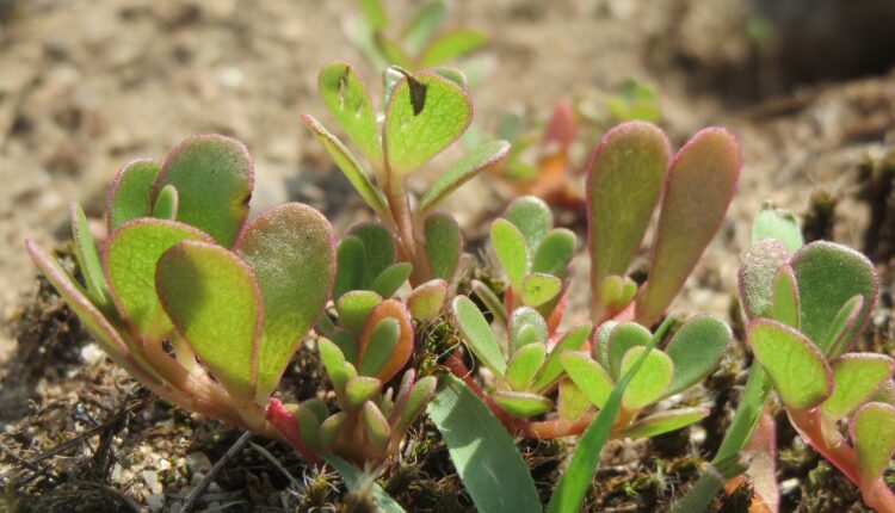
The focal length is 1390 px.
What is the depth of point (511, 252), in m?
0.13
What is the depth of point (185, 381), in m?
0.12
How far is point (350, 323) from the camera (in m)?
0.12
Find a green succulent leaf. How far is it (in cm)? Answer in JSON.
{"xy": [286, 282], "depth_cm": 11.4}
